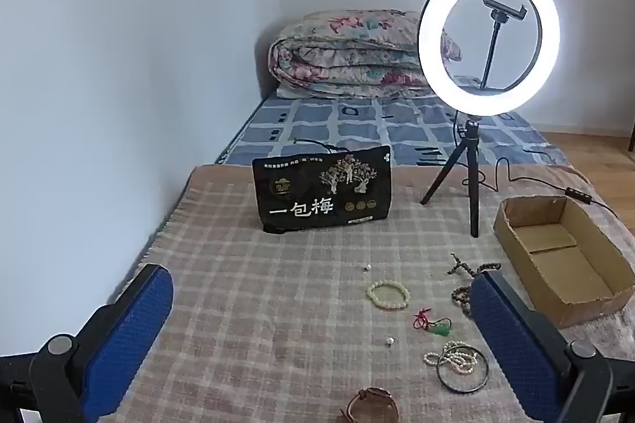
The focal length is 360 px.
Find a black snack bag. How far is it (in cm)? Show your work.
Position in the image: (308, 190)
Endpoints: (257, 197), (391, 183)
Size in pixels = √((391 − 257)² + (197 − 183)²) = 135 px
True size ≈ 23.4 cm
Distance from the camera = focal length × true size ÷ size in pixels = 360 × 23.4 ÷ 135 = 62.4 cm
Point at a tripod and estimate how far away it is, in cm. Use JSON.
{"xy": [502, 14], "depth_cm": 45.2}
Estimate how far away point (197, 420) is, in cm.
32.0
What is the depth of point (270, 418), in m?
0.328
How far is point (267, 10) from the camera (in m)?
1.431
